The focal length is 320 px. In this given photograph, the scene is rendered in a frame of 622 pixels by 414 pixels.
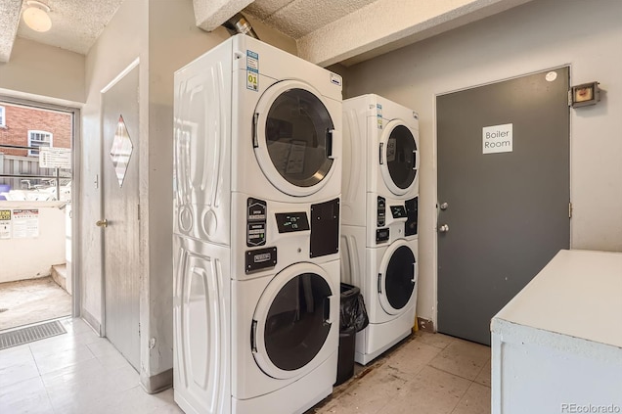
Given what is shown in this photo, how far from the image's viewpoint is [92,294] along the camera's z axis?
2.90 metres

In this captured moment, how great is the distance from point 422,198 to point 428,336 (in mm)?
1224

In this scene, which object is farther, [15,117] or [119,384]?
[15,117]

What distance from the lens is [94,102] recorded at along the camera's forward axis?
9.17 feet

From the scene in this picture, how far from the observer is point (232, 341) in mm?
1407

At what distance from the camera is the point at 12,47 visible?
2.33m

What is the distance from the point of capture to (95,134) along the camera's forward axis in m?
2.79

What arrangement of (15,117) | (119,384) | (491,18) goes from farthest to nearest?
(15,117), (491,18), (119,384)

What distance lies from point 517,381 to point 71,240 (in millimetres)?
3769

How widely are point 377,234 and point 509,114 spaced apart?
1411 mm

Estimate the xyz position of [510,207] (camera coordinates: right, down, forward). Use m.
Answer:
(1.55, 0.01, 2.45)

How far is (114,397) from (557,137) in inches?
133

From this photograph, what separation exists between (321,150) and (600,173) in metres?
1.88

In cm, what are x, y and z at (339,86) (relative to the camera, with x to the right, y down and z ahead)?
(17, -70, 184)

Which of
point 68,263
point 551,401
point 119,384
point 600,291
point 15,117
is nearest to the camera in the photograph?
point 551,401

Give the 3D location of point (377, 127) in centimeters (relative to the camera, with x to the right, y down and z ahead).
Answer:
(48, -57, 226)

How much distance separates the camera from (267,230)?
1.47m

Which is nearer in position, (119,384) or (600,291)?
(600,291)

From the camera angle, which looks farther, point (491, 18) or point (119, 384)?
point (491, 18)

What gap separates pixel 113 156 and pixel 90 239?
0.98 meters

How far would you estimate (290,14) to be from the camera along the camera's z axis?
2.41 m

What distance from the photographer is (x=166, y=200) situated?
6.55 feet

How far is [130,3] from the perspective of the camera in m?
2.10
